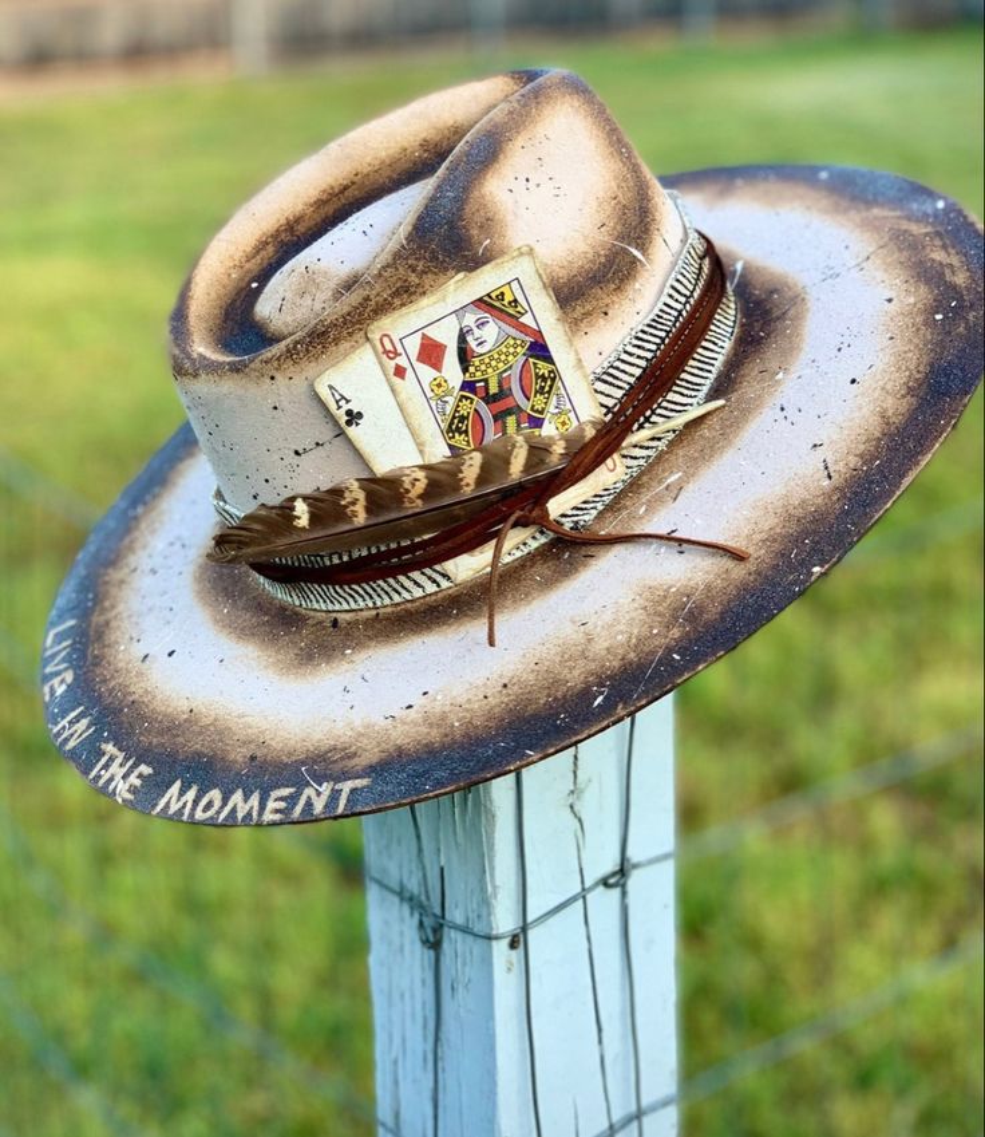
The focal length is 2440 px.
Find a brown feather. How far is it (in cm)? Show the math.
Position in the image: (399, 500)
Endpoints: (209, 556), (597, 430)
Size in the image = √((597 - 209)² + (556 - 430)²) = 408 px
Physical size ≈ 13.7 cm
Depth = focal length × physical size / size in the image = 2440 × 13.7 / 408 = 81.9 cm
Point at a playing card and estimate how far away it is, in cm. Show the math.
Position in the image: (485, 360)
Endpoints: (383, 368), (576, 352)
Size in the image = √((576 - 383)² + (368 - 352)²) = 194 px
Physical size ≈ 6.5 cm
Depth = focal length × physical size / size in the image = 2440 × 6.5 / 194 = 81.8 cm
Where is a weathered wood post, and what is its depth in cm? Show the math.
Position in the image: (531, 946)
Endpoints: (475, 1134), (596, 737)
Size in the image = √((596 - 475)² + (1134 - 737)²) = 415 px
Physical size ≈ 15.1 cm
Depth = focal length × physical size / size in the image = 2440 × 15.1 / 415 = 88.8 cm
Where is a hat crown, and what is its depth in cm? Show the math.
Position in the image: (408, 252)
Endpoints: (180, 389), (625, 139)
Size in the image = √((625 - 180)² + (389 - 139)²) = 510 px
Physical size ≈ 17.8 cm
Depth = focal length × physical size / size in the image = 2440 × 17.8 / 510 = 85.2 cm
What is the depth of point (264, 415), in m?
0.840
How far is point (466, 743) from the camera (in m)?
0.800
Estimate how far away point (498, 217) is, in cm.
82.7
